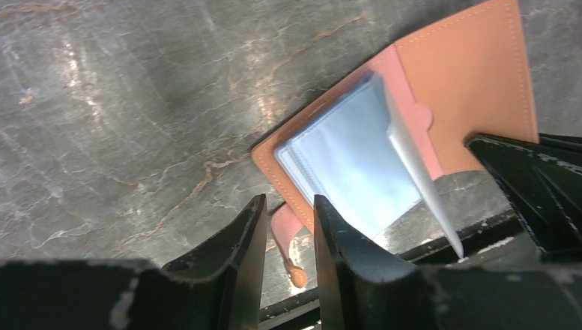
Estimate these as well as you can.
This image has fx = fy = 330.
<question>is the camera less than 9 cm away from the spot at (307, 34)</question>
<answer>no</answer>
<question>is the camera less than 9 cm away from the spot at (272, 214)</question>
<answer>no</answer>
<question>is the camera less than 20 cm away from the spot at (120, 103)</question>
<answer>yes</answer>
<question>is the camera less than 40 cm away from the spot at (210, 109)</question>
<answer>yes</answer>
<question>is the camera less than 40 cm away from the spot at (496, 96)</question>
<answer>yes</answer>
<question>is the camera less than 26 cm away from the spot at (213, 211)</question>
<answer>yes</answer>
